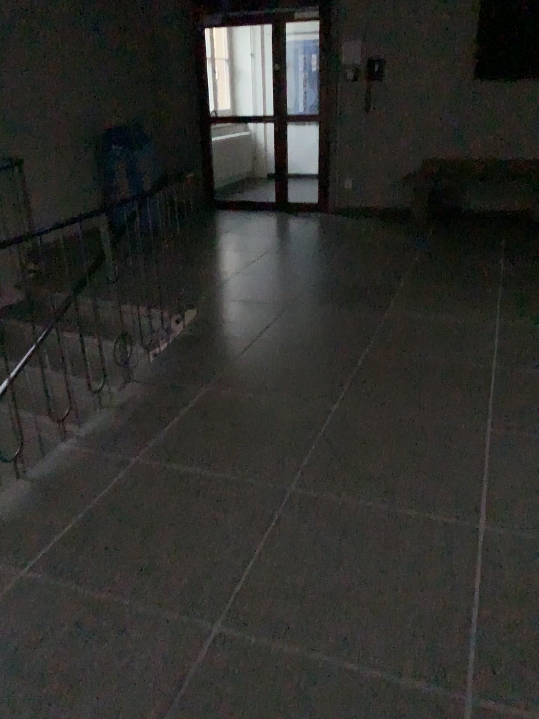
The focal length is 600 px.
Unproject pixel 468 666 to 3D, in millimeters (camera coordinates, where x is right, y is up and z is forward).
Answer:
(521, -815, 1552)

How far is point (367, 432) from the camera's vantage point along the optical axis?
2641 millimetres

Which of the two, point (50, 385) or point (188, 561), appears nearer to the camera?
point (188, 561)

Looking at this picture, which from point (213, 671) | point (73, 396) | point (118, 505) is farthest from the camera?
point (73, 396)

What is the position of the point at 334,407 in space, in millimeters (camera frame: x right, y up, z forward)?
(314, -266, 2854)

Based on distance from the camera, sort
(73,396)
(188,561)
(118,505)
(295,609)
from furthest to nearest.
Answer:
1. (73,396)
2. (118,505)
3. (188,561)
4. (295,609)

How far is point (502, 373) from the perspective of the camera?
313 cm

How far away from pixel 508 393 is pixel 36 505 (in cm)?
219

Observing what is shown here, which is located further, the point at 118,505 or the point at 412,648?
the point at 118,505

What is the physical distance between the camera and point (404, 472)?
7.73 feet

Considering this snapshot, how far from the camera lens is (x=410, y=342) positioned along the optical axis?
354 centimetres

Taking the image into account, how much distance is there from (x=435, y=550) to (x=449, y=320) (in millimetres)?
2164

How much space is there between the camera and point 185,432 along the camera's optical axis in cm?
268

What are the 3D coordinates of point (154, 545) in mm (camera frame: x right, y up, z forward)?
(-386, -654, 2023)

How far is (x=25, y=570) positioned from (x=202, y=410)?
112cm

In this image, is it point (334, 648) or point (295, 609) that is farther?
point (295, 609)

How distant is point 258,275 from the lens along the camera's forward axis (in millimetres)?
4879

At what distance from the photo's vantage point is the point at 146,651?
1.63 m

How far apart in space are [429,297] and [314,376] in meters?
1.50

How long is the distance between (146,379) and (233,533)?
1349 millimetres

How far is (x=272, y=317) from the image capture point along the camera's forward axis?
398 centimetres

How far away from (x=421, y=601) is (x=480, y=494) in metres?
0.59

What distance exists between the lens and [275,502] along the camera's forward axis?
7.23ft
